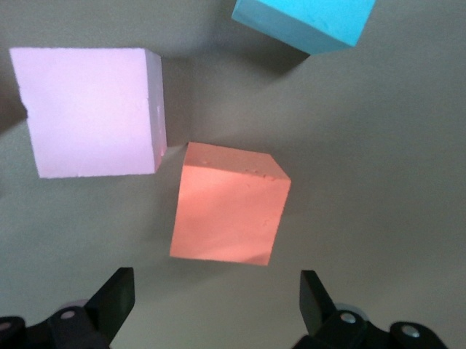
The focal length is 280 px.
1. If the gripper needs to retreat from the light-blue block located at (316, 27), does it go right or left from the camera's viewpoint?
left
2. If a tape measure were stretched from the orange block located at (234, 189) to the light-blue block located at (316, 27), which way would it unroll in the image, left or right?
right
